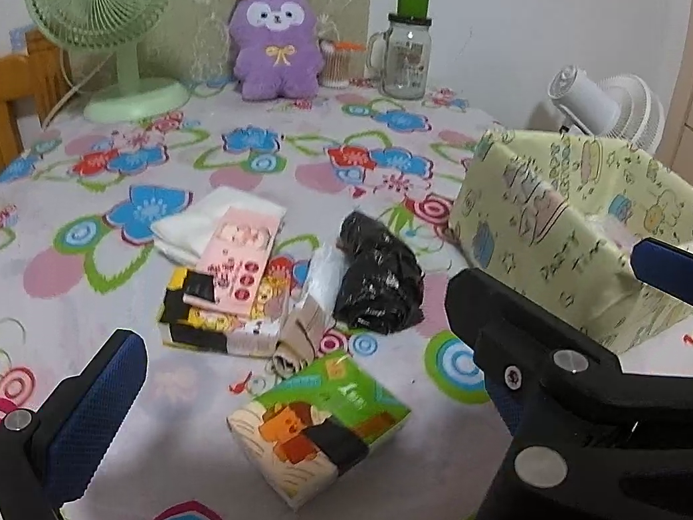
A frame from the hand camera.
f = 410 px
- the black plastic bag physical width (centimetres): 5
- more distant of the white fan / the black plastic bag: white fan
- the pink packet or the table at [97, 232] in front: pink packet
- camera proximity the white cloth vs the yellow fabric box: yellow fabric box
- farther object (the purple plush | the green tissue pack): purple plush
